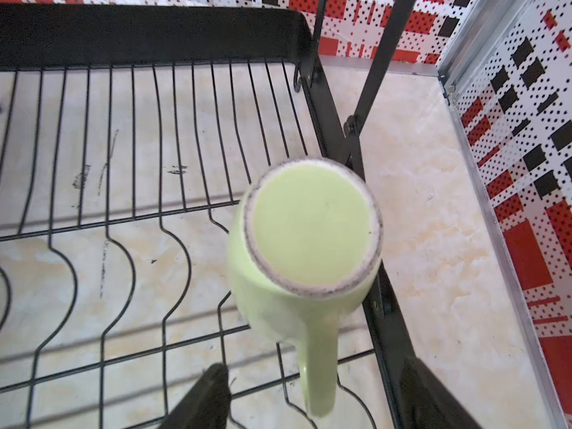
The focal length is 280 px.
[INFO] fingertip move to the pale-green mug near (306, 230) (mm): left: 4, then up: 37, then forward: 36
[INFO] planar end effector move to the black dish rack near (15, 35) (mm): left: 233, then up: 117
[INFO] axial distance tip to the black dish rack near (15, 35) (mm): 189
